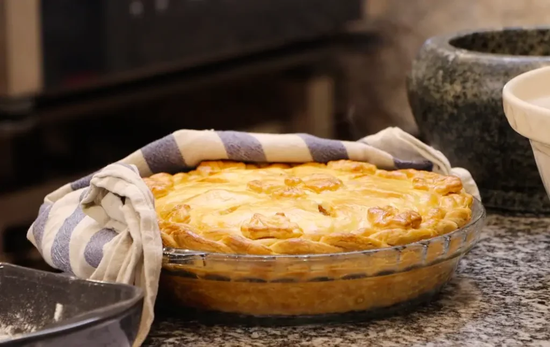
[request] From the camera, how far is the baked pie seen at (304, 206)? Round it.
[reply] 97 centimetres
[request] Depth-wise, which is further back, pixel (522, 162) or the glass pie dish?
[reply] Pixel (522, 162)
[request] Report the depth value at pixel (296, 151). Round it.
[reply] 110 centimetres
